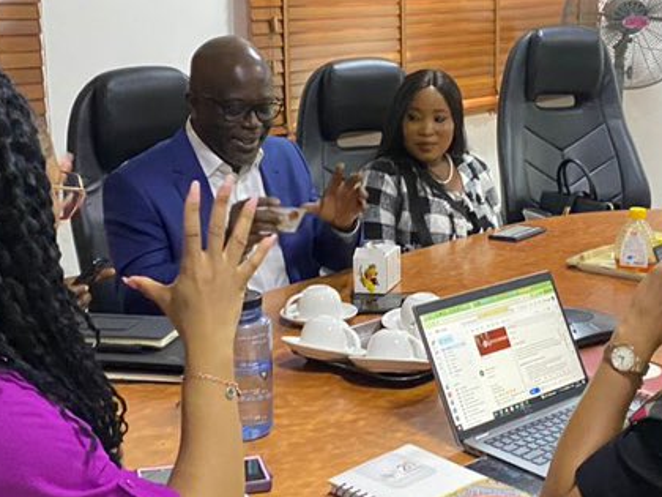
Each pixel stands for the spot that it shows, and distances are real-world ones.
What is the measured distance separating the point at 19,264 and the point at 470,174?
1938 mm

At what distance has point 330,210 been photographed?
7.64 ft

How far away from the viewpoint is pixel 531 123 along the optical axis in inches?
139

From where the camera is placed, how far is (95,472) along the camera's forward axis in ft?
3.34

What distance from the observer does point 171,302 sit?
4.14 ft

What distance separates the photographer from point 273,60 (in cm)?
373

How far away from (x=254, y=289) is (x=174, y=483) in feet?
3.81

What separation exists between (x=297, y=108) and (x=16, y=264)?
9.22ft

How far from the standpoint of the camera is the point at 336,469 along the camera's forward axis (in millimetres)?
1479

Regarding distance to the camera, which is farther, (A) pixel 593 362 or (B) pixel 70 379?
(A) pixel 593 362

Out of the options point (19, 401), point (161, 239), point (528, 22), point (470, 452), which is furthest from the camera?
point (528, 22)

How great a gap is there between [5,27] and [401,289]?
149cm

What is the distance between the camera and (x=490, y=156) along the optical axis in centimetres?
462

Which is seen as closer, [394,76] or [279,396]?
[279,396]

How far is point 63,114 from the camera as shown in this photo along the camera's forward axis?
132 inches

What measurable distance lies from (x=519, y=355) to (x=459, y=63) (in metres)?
2.83

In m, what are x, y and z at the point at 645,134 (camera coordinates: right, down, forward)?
(1.35, -0.49, 4.83)

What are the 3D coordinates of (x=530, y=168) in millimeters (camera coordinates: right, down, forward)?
(621, -250, 3516)

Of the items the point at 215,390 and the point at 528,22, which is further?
the point at 528,22

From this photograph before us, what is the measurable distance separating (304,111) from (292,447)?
1.69m

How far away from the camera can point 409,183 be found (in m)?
2.77

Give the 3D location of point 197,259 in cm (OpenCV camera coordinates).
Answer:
(-14, 1, 124)

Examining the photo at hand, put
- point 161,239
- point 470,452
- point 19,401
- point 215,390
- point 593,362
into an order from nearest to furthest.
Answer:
1. point 19,401
2. point 215,390
3. point 470,452
4. point 593,362
5. point 161,239
